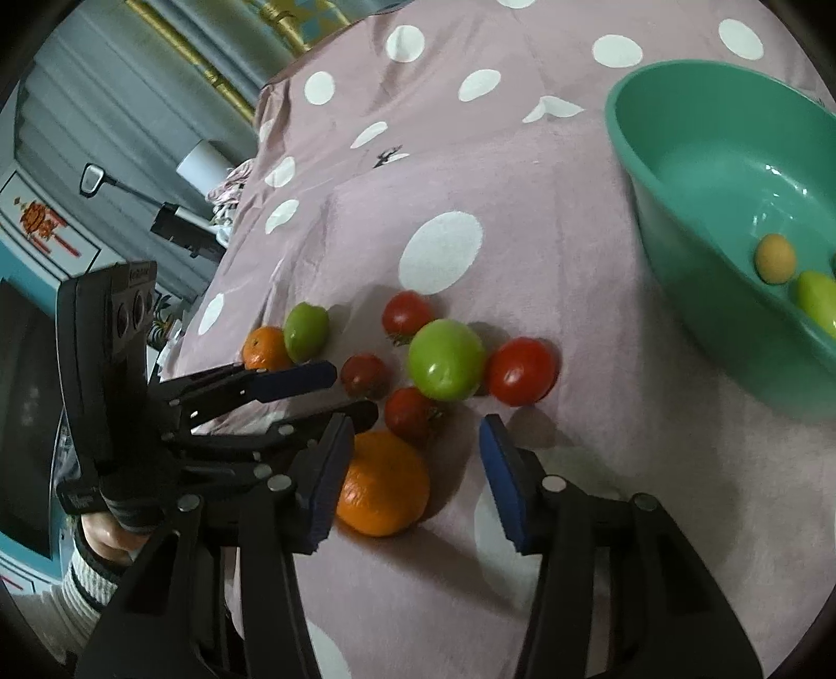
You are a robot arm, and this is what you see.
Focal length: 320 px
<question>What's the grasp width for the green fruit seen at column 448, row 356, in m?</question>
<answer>About 0.033 metres across.</answer>
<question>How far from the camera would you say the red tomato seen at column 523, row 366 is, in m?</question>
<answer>Estimated at 0.125 metres.</answer>
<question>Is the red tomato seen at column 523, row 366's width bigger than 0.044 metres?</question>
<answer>Nope.</answer>
